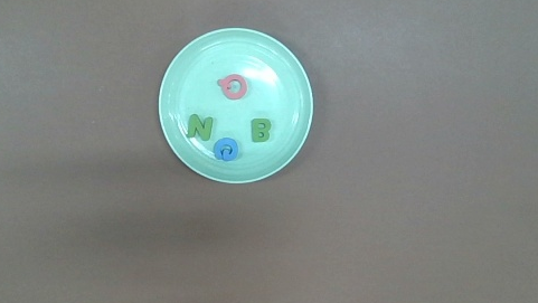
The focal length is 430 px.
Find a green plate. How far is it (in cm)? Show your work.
Pixel: (282, 69)
Edges: (236, 28), (236, 183)
Size in pixels = 183 - 28 = 155 px
Real size ≈ 20.0 cm
Depth = focal length * real size / size in pixels = 430 * 20.0 / 155 = 55.5 cm
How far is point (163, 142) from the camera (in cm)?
59.1
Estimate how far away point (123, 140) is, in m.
0.59
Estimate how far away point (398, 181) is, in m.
0.59
